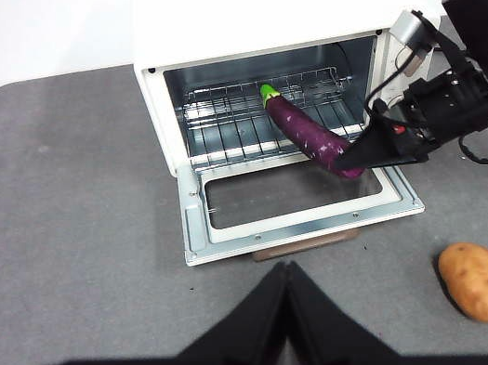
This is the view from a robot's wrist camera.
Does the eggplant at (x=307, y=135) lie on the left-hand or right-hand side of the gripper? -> right
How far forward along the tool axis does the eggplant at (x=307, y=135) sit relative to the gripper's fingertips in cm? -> approx. 39.3 cm
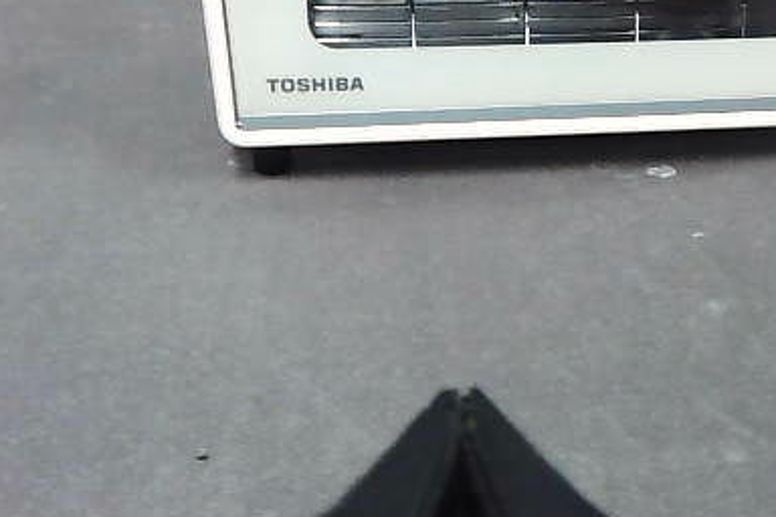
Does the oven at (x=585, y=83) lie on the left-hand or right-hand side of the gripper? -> right
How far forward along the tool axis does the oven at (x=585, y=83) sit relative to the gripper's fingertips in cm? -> approx. 31.1 cm
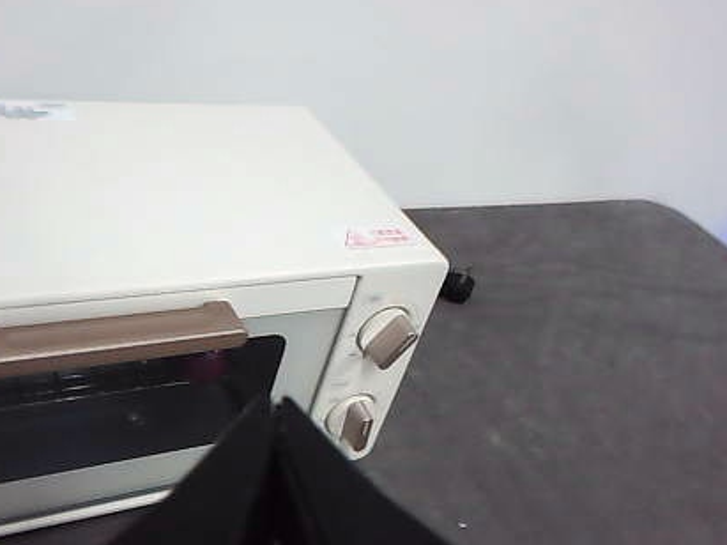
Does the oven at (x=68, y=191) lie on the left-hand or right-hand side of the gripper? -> left
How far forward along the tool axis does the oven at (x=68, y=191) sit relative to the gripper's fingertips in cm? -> approx. 33.2 cm
